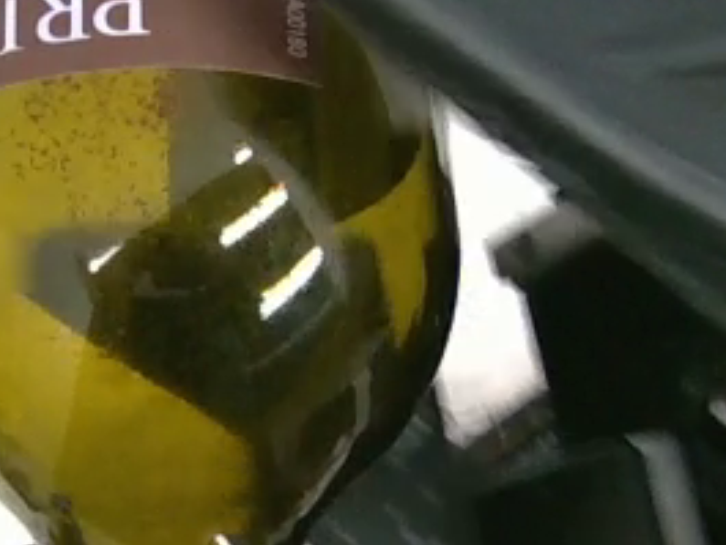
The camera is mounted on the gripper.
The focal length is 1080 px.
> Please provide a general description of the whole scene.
A close view shows a yellow-green glass bottle with a brown label, its shiny surface carrying several bright reflections. Dark, blurred objects lie to the right, with a bright white area visible between them and the bottle.
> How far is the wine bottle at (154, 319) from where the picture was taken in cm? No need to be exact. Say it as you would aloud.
ten centimetres
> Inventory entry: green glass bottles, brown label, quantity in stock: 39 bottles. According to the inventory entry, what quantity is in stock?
The quantity in stock is 39 bottles.
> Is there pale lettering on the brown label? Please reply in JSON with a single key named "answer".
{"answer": "yes"}
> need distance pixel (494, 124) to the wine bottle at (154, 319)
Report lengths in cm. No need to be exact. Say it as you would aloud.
four centimetres
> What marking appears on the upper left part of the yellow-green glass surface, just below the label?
Small dark speckles
